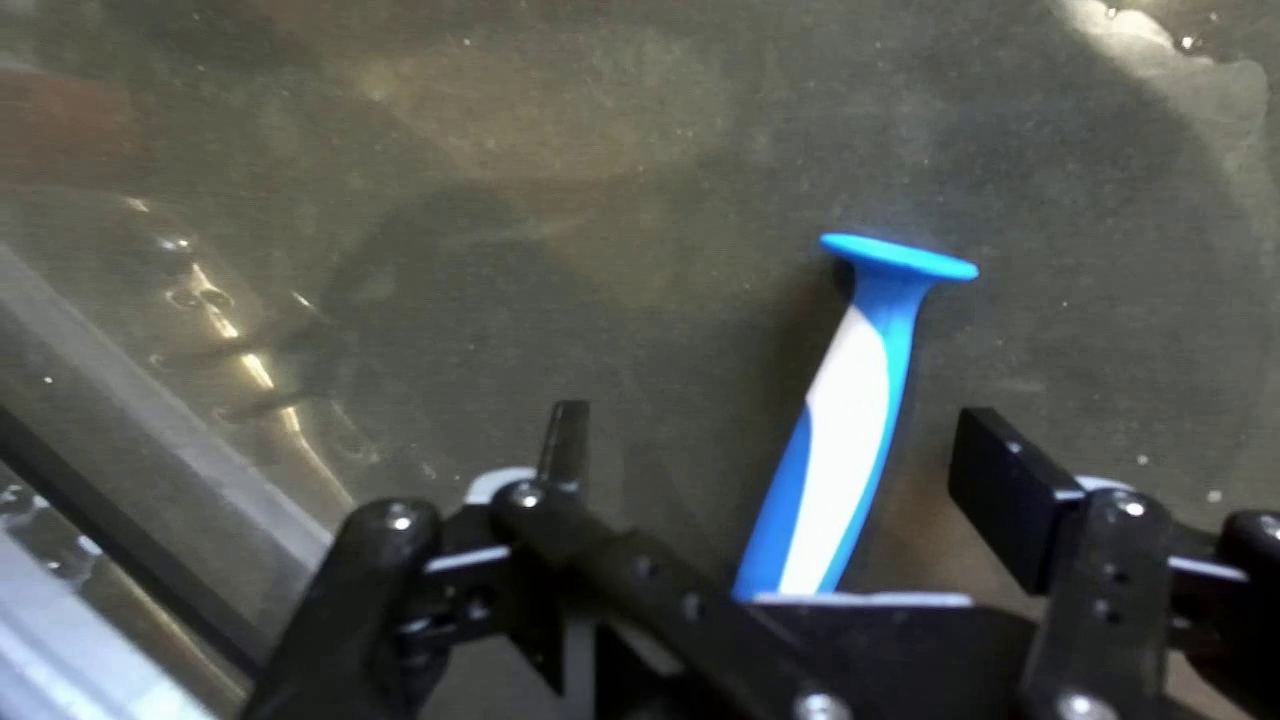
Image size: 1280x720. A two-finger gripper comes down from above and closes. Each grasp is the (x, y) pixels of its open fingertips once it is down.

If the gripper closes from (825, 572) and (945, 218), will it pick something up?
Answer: Yes

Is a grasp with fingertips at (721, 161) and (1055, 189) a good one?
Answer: No

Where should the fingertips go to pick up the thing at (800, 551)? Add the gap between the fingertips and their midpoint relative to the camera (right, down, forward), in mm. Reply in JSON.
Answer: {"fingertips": [[747, 390], [938, 440]], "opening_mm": 43, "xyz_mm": [45, 12, 164]}

